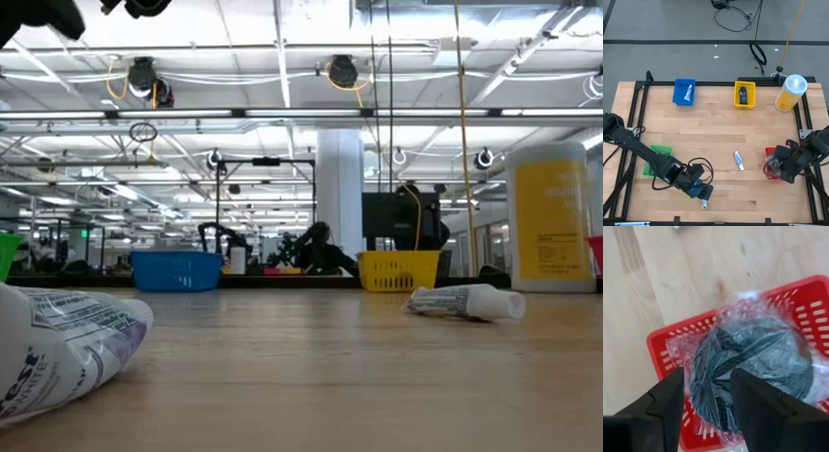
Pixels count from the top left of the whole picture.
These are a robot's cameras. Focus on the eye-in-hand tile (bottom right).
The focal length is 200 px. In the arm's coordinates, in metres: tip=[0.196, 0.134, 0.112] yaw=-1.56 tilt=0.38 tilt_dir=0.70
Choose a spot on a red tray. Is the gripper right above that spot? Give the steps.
Red tray: at (664, 339)
Going straight down, the gripper lands at: (716, 362)
Offset right in the image ≈ -0.050 m
Offset up in the image ≈ 0.016 m
Image right, in the arm's axes = (cos(yaw), sin(yaw)) = (cos(-1.56), sin(-1.56)) = (0.011, -1.000)
Image up, in the arm's axes = (-sin(yaw), cos(yaw)) = (1.000, 0.011)
Move = offset right * image right + offset up * image up = -0.050 * (0.011, -1.000) + 0.016 * (1.000, 0.011) = (0.015, 0.050) m
Goal = tip + move = (0.196, 0.134) + (0.015, 0.050) = (0.211, 0.184) m
Length of the move = sqrt(0.015^2 + 0.050^2) = 0.052 m
Lined up (within 0.02 m)? 0.052 >= 0.02, so no
